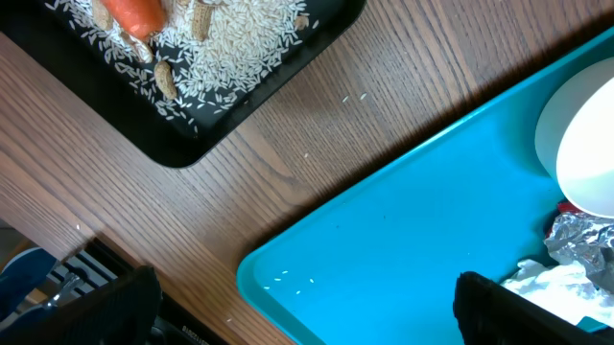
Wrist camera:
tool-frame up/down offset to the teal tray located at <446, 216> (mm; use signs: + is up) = -88
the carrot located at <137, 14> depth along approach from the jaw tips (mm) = 138
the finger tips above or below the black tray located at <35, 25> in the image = below
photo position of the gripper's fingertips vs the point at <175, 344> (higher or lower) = higher
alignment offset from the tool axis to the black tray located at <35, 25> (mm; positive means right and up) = (-192, 70)
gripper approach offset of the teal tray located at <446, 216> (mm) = 168
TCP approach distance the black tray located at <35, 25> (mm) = 170
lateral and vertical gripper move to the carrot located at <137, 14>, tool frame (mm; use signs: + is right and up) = (-103, 76)
